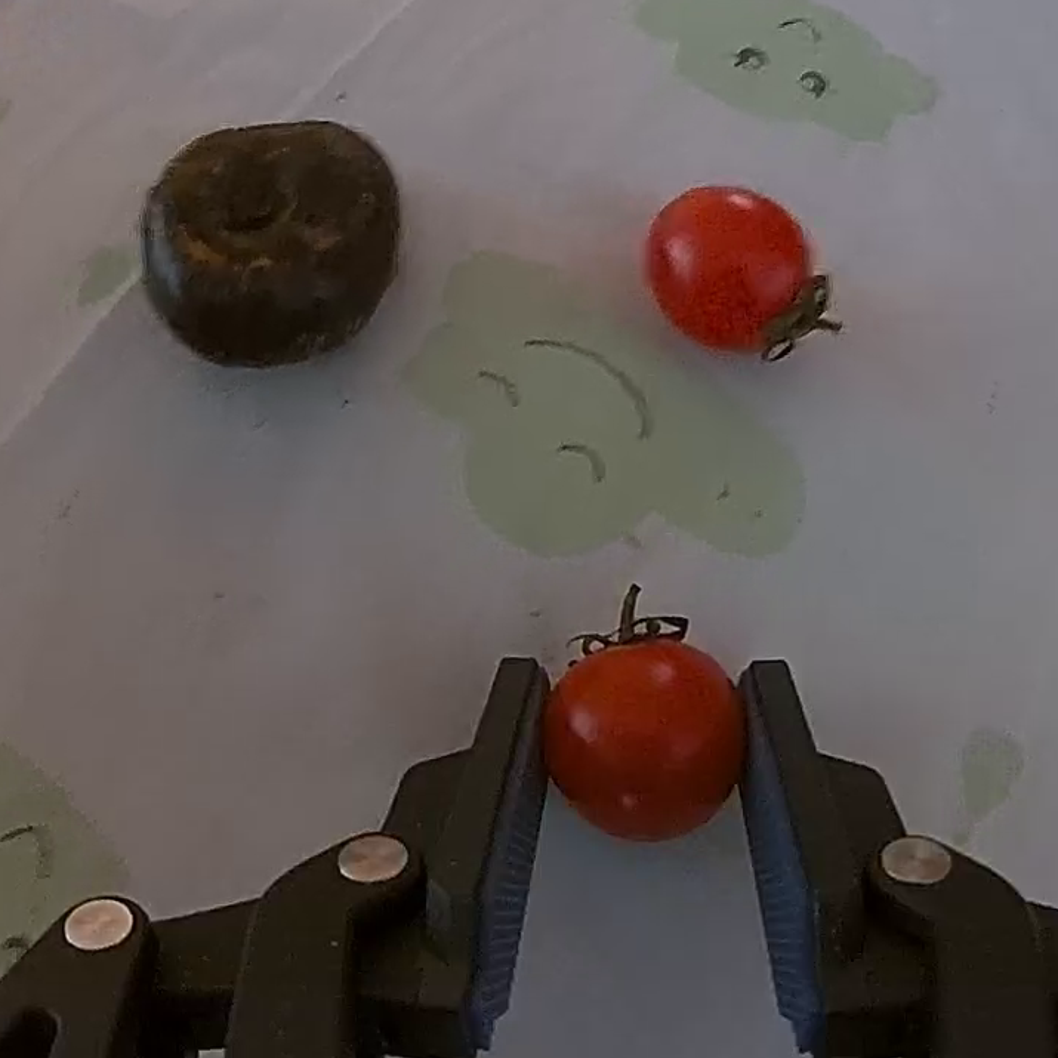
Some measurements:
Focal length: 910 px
Which half of the picture would contain the dark round fruit seen at [270, 228], left or right, after a flip that keeps the top and bottom edges where they are?
Answer: right
To crop away whatever lies beyond the dark round fruit seen at [270, 228], on the side opposite the small red tomato seen at [647, 716], which edge of the image would you trim, right or left?
Answer: left
